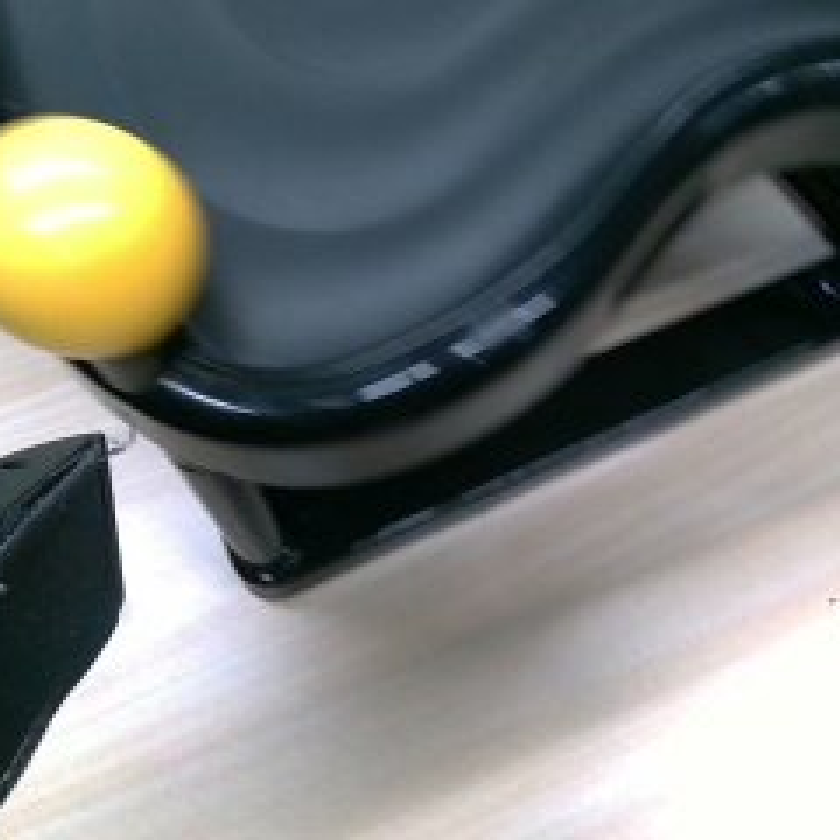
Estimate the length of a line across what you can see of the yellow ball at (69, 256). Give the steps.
Physical span ≈ 2.9 cm
Edges: (39, 347), (112, 128)
Span in pixels = √((112 − 39)² + (347 − 128)²) = 231 px
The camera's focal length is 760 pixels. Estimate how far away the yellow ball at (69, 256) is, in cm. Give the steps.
Depth = focal length × physical span ÷ span in pixels = 760 × 2.9 ÷ 231 = 9.5 cm
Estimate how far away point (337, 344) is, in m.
0.124
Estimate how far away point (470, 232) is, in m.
0.134
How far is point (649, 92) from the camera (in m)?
0.143
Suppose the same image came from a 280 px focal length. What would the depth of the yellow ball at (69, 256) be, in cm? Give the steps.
Depth = focal length × physical span ÷ span in pixels = 280 × 2.9 ÷ 231 = 3.5 cm
